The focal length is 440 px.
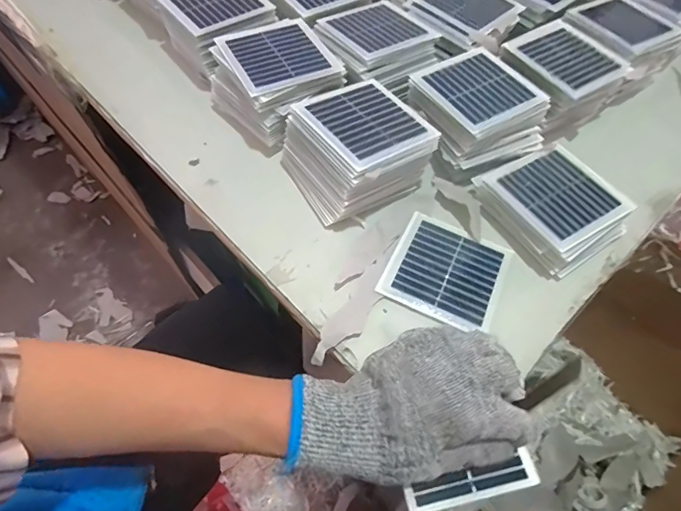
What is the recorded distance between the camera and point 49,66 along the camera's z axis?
1.650 ft

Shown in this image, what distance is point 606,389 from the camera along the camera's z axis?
1028 millimetres

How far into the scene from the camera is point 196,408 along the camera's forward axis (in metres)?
0.263

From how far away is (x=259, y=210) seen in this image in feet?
1.339

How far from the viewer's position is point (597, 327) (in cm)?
107.0

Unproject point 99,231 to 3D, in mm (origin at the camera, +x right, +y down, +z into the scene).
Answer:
(-716, -72, 1319)

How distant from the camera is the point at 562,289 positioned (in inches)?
15.03

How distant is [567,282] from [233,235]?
0.970ft

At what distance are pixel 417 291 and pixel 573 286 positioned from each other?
0.139 metres

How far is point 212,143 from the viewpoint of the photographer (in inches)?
17.65

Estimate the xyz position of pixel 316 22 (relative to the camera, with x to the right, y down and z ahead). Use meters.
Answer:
(-0.026, -0.248, 0.473)

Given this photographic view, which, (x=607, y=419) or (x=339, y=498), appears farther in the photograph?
(x=607, y=419)

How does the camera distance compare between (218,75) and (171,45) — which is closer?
(218,75)

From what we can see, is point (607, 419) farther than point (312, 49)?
Yes

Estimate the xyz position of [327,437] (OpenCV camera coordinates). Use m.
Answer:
(-0.008, 0.109, 0.265)

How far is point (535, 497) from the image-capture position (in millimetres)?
827

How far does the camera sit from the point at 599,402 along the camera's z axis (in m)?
1.003

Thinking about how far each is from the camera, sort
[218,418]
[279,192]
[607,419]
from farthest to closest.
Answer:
[607,419]
[279,192]
[218,418]

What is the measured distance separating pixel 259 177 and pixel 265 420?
243mm

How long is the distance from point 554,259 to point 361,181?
0.178 metres

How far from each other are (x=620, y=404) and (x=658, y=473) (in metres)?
0.153

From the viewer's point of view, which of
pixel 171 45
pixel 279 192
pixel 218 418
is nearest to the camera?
pixel 218 418

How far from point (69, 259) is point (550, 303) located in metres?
1.286
